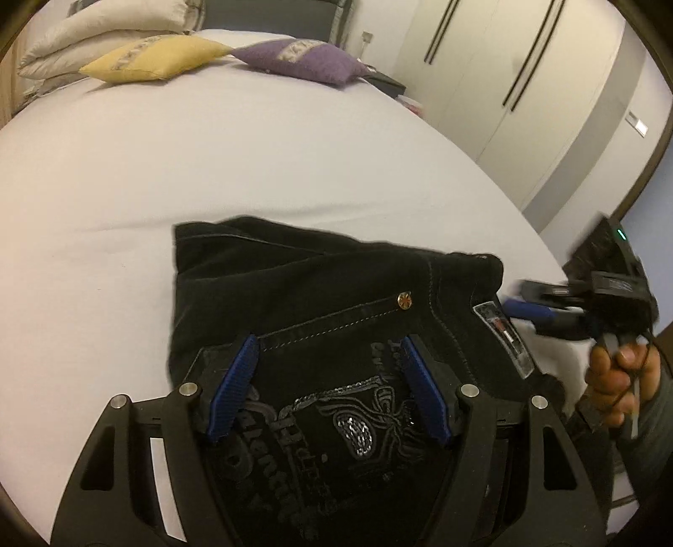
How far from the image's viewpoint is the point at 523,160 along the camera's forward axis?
98.7cm

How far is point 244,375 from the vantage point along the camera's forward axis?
0.091 m

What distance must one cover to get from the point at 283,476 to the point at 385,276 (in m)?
0.115

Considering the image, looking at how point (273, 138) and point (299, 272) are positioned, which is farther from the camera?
point (273, 138)

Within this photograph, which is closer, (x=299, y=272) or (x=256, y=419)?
(x=256, y=419)

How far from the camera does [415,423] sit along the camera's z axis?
10.6 centimetres

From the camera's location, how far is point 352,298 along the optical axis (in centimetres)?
13.6

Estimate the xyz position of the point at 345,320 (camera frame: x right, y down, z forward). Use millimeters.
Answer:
(8, 22, 130)

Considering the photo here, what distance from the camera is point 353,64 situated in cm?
68.2

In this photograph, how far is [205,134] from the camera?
233 mm

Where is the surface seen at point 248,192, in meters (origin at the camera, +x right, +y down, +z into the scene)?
(-0.064, -0.066, 0.188)

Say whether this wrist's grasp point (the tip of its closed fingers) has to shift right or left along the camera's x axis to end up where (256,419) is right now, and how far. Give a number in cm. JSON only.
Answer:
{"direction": "left", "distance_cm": 3.1}

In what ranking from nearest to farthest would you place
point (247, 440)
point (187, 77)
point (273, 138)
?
point (247, 440), point (273, 138), point (187, 77)

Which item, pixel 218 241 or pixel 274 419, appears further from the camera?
pixel 218 241

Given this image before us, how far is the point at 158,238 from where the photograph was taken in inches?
5.86

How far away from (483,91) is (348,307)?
170.1 cm

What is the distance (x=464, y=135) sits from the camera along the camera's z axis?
4.193 ft

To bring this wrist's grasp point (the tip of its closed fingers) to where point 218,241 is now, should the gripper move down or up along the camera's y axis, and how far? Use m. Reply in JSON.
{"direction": "up", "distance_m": 0.056}

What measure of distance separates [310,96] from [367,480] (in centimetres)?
55.4

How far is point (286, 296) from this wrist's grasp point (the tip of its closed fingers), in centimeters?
3.4

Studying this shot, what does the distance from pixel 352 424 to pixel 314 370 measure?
0.100 ft

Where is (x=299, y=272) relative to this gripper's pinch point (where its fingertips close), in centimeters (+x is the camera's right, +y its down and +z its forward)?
(-1.6, -3.7, 0.6)

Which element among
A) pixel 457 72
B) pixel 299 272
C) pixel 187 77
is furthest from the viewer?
pixel 457 72

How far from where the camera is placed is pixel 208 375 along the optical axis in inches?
3.08

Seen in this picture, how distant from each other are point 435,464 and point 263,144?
299mm

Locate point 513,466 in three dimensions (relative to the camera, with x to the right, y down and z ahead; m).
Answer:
(0.058, 0.059, 0.050)
